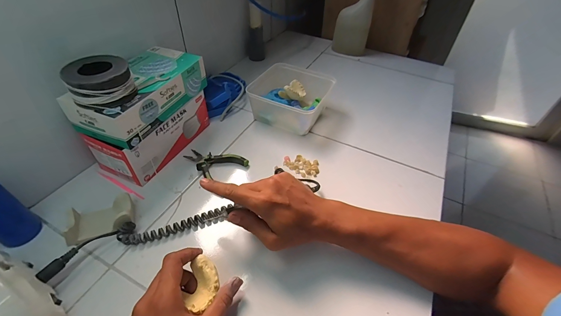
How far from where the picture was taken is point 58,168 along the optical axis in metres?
0.499

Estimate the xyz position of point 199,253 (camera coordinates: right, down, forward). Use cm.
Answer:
(-10.4, 12.3, 34.4)

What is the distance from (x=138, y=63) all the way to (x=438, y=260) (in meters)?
0.553

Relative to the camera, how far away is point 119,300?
34.2cm

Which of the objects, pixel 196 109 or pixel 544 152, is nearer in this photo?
pixel 196 109

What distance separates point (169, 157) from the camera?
0.494 meters

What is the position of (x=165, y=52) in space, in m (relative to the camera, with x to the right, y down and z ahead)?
(-0.216, -0.196, 0.499)

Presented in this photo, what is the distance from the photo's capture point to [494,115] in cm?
178.3

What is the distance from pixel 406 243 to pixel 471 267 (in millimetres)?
78

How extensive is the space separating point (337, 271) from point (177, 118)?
0.371m

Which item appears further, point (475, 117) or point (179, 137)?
point (475, 117)

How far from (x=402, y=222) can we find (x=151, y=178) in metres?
0.408

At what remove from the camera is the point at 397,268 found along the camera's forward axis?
347 millimetres

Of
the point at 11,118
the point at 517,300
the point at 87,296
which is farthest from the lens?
the point at 11,118

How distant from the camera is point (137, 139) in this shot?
1.346 ft

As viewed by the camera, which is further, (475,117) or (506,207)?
(475,117)

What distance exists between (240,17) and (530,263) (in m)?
0.777

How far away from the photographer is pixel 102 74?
0.362m

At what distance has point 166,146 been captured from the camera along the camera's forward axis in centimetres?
48.1

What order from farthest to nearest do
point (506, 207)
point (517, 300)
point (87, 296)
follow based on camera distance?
point (506, 207) → point (87, 296) → point (517, 300)

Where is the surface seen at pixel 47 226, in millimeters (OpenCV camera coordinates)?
(-355, 104, 407)

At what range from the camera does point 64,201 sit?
444 millimetres

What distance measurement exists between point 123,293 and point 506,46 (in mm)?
1879
